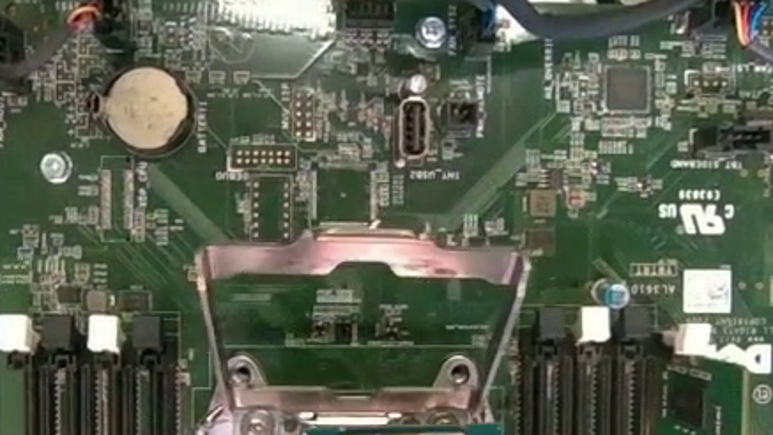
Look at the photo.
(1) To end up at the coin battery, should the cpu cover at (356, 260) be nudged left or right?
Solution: left
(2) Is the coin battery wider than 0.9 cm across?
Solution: yes
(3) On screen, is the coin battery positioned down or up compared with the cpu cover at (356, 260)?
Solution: up
